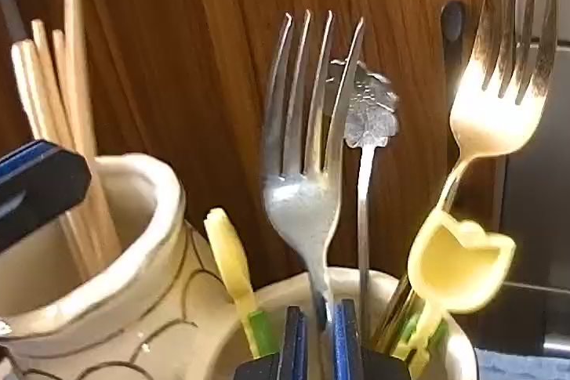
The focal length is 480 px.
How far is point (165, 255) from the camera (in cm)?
12.7
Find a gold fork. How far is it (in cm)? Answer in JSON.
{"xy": [499, 103], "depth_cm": 12.4}
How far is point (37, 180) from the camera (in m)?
0.119
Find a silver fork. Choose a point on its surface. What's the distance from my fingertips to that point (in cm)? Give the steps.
Where the fingertips would meet: at (327, 335), depth ≈ 12.9 cm
Silver fork: at (303, 177), depth ≈ 13.4 cm
Forward = object depth - fingertip depth = 13.4 - 12.9 = 0.5 cm
Right of the fingertips ≈ -0.7 cm
Down from the fingertips ≈ -4.3 cm
Straight-line distance = √(forward² + right² + down²) = √(0.5² + (-0.7)² + (-4.3)²) = 4.4 cm
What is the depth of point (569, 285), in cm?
36.7
